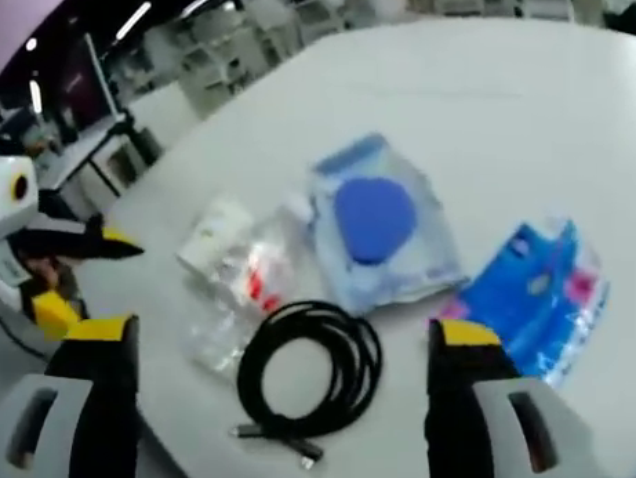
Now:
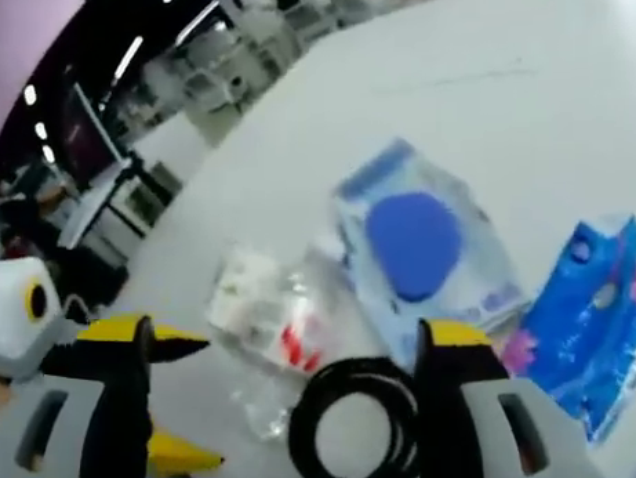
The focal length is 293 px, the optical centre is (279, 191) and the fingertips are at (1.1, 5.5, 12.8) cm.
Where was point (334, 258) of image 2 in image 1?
[303, 220]
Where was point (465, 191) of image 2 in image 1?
[427, 182]
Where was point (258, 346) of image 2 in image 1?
[225, 278]
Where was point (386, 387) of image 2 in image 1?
[332, 332]
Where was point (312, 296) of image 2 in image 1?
[278, 246]
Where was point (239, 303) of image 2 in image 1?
[213, 244]
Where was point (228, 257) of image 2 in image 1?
[207, 207]
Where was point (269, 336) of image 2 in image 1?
[236, 271]
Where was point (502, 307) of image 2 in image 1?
[442, 278]
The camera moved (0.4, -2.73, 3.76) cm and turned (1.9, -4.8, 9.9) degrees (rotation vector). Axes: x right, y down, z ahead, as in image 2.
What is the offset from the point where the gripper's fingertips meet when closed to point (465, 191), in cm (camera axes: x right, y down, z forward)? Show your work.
In image 1: (427, 182)
Lens distortion: too large to triangulate
Depth by eye ≈ 21.2 cm
Right of the camera ≈ 15.8 cm
Down from the camera ≈ -0.1 cm
Offset = (right, down, depth) − fingertips = (15.8, -0.1, 21.2) − (1.1, 5.5, 12.8) = (14.7, -5.6, 8.4) cm
If I closed now, would that point be between the fingertips? no
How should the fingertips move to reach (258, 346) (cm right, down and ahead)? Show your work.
In image 1: (225, 278)
Lens distortion: too large to triangulate
Depth by eye ≈ 18.8 cm
Right of the camera ≈ -1.5 cm
Down from the camera ≈ 11.0 cm
Offset = (right, down, depth) − fingertips = (-1.5, 11.0, 18.8) − (1.1, 5.5, 12.8) = (-2.6, 5.5, 6.0) cm
If I closed now, would that point be between the fingertips? no
